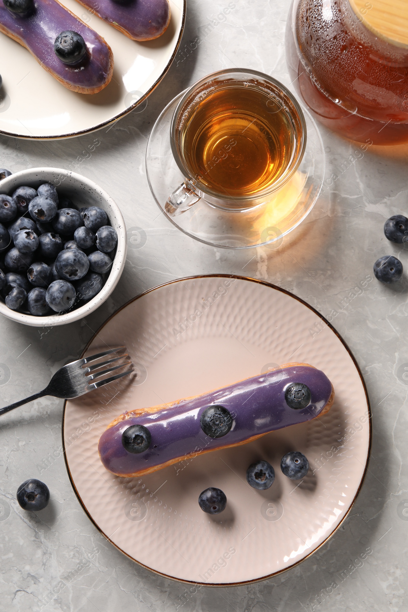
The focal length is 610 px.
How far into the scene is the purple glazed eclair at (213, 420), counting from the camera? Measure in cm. about 38.9 cm
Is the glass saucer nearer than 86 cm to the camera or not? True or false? true
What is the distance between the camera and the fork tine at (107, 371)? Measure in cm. about 41.2 cm
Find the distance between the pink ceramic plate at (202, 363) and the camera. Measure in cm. about 42.9 cm
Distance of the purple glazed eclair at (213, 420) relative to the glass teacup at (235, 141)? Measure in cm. about 18.8 cm
